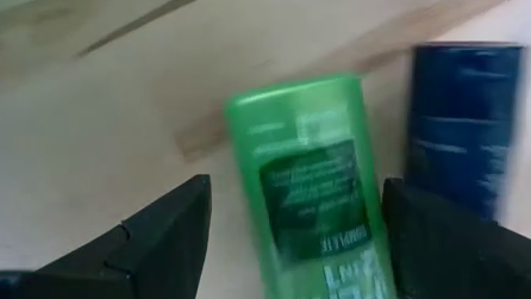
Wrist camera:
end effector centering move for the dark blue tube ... 4.0 centimetres to the right; 2.3 centimetres up.
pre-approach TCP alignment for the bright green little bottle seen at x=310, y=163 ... 0.2 centimetres to the right; 1.2 centimetres up.
